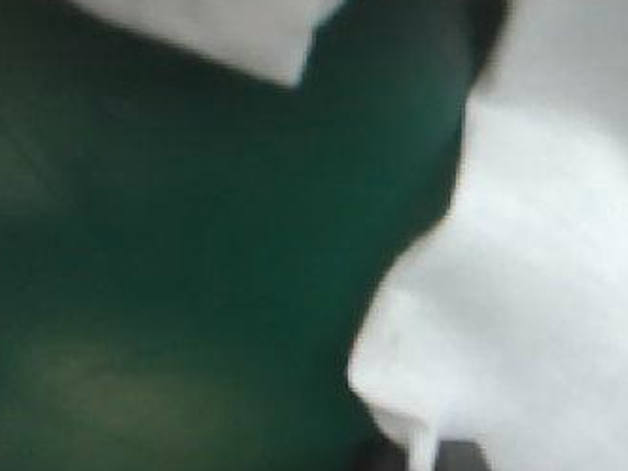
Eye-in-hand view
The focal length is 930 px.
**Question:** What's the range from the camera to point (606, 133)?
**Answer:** I'd say 11.8 cm.

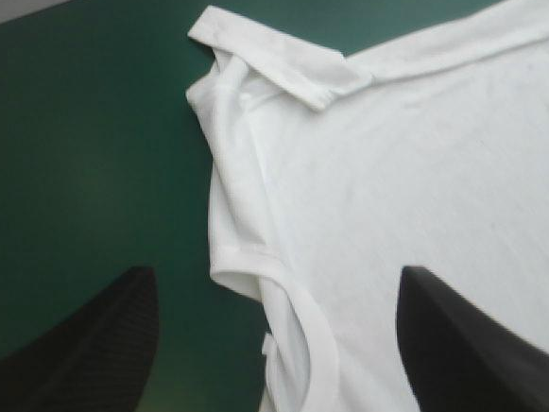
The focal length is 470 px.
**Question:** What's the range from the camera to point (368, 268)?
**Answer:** I'd say 40.7 cm.

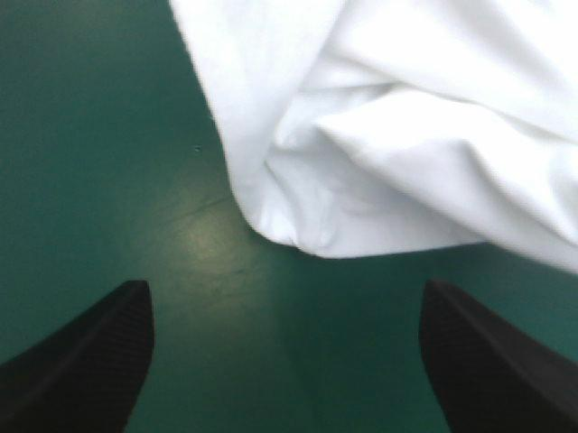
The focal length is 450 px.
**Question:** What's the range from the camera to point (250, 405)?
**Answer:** I'd say 17.4 cm.

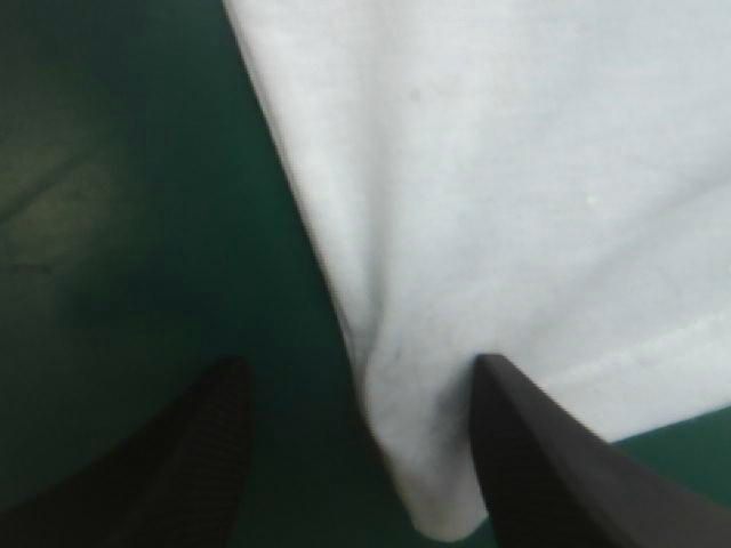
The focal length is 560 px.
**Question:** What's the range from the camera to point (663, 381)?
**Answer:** I'd say 12.9 cm.

